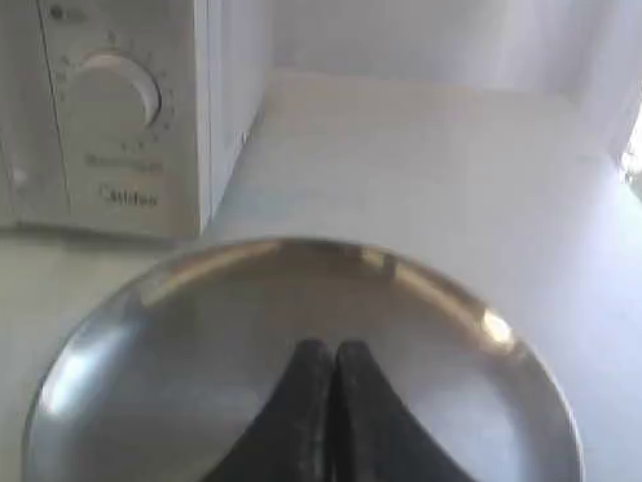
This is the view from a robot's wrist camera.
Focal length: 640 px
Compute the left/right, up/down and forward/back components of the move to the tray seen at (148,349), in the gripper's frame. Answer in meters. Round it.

0.09 metres to the left, then 0.11 metres down, then 0.20 metres forward

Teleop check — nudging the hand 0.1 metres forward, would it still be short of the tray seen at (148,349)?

Yes

